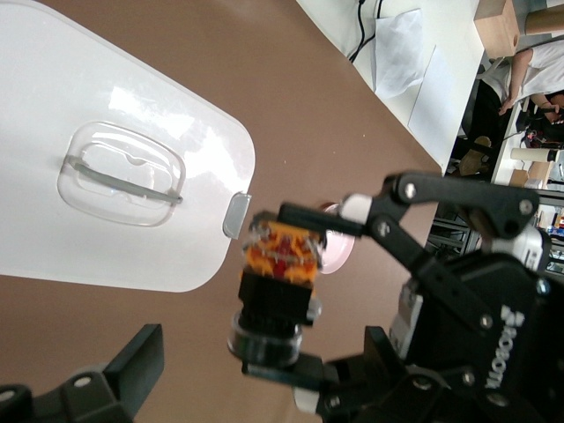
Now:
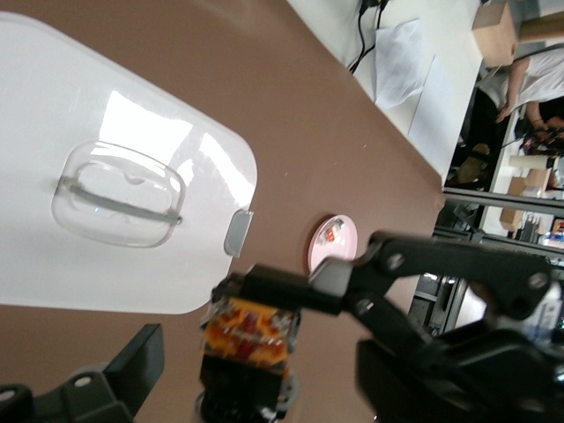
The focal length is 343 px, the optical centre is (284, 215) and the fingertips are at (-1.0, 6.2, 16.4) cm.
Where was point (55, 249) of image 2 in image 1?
[61, 225]
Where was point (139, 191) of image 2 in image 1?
[141, 172]
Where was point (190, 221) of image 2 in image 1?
[190, 202]
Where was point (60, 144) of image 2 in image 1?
[65, 123]
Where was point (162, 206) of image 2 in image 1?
[163, 186]
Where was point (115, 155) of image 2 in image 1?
[117, 136]
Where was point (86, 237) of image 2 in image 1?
[90, 214]
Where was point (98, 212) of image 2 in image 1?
[101, 191]
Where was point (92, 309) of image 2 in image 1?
[96, 284]
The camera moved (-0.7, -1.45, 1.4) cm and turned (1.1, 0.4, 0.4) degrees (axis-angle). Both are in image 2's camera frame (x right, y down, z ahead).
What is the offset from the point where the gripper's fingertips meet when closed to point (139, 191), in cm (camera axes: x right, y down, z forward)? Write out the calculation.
Same point in image 1: (141, 172)
Lens distortion: small, but the point shifts too little to triangulate reliably
Depth by eye ≈ 35.6 cm
Right of the camera ≈ -15.2 cm
Down from the camera ≈ -2.5 cm
From the fingertips = (right, down, depth) - fingertips = (-15.2, -2.5, 35.6) - (-1.0, 6.2, 16.4) = (-14.2, -8.7, 19.2) cm
If I closed now, would that point be between the fingertips? no
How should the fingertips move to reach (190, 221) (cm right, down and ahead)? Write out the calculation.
Same point in image 1: (190, 202)
Lens distortion: small
With the camera's turn undone = (190, 202) rotated by (-1.1, -0.4, -0.4) degrees = (187, 209)
Parallax in y = 209 - 221 = -12 px
Pixels from centre = 209 - 215 = -6 px
Depth = (focal length · move down - pixels from centre · move ahead) / parallax = (343 · (-1.45) - (-6) · 1.4) / (-12) = (-497.35 - (-8.4)) / (-12) = -488.95 / (-12) = 40.7 cm
Right of the camera = (x - centre x) · depth / focal length = (190 - 284) · 40.7 / 343 = -11.2 cm
Down from the camera = (y - centre y) · depth / focal length = (221 - 215) · 40.7 / 343 = 0.7 cm
From the fingertips = (right, down, depth) - fingertips = (-11.2, 0.7, 40.7) - (-1.0, 6.2, 16.4) = (-10.2, -5.5, 24.3) cm
If I closed now, would that point be between the fingertips? no
